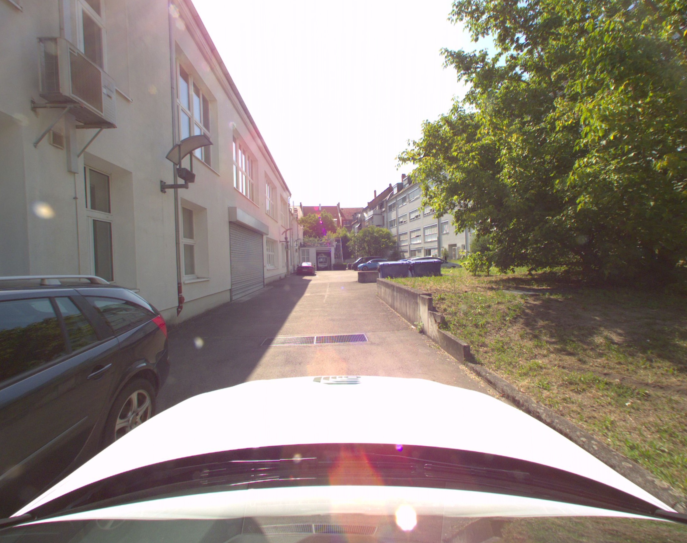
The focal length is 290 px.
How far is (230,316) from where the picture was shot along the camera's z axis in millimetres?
8628

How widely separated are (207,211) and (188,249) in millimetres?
1379

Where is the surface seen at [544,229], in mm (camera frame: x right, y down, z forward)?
(3686, -771, 5547)

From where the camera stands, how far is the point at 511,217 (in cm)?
697

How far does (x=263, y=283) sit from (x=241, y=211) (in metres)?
6.52

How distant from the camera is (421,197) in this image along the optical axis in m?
9.04

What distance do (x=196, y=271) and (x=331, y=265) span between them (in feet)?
144

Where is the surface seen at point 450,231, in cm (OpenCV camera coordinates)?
(1300, -482, 3648)

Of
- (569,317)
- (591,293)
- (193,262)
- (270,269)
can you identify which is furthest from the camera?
(270,269)

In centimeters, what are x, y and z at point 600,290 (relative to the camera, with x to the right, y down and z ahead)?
(468, 34, 557)

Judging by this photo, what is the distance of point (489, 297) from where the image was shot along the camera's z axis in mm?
6064

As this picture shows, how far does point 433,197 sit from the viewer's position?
883 cm

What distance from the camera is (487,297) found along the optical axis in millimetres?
5956

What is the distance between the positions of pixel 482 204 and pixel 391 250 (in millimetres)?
49773

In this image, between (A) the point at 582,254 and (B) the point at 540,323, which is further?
(A) the point at 582,254

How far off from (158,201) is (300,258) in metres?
41.0

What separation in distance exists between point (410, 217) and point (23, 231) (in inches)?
1902

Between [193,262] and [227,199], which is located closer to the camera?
[193,262]

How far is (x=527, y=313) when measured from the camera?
5015 millimetres

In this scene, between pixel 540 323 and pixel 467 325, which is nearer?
pixel 540 323

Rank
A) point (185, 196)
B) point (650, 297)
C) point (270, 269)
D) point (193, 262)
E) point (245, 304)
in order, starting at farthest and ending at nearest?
point (270, 269) > point (245, 304) > point (193, 262) > point (185, 196) > point (650, 297)

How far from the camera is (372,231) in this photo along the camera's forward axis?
179 ft

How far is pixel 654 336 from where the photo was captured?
12.4 feet
